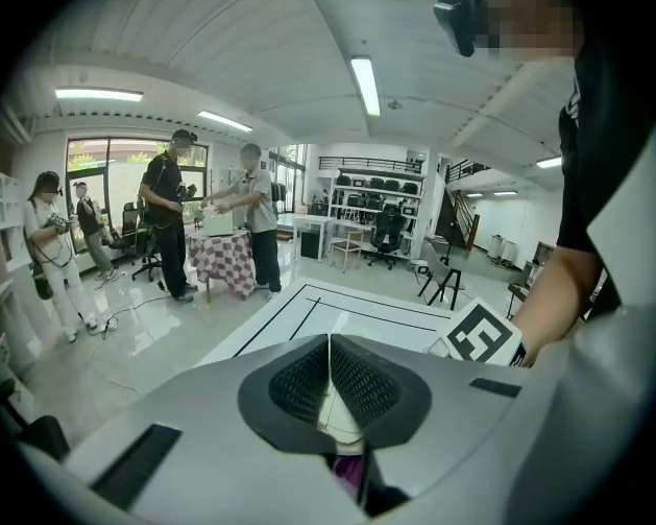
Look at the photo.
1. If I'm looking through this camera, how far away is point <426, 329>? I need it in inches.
That's 16.9 inches.
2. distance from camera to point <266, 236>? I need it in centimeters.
Depth: 162.6 centimeters.
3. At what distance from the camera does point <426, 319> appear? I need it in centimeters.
It's roughly 46.5 centimeters from the lens.
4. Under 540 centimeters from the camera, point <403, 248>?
Yes
